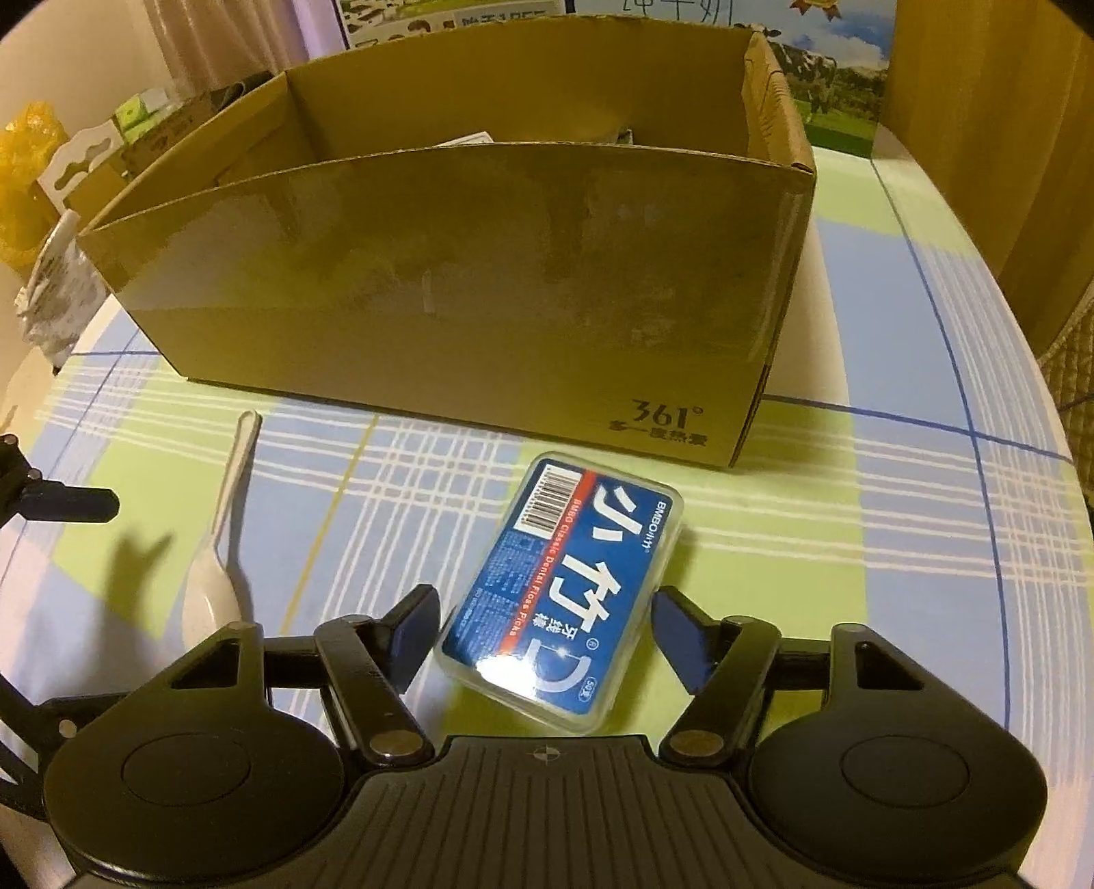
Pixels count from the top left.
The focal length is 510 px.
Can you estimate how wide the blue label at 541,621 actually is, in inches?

Approximately 1.9 in.

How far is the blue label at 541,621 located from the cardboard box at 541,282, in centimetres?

About 9.9 cm.

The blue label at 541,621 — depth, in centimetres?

Somewhere near 14.6 cm.

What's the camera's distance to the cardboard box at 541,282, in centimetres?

Its depth is about 14.2 cm.

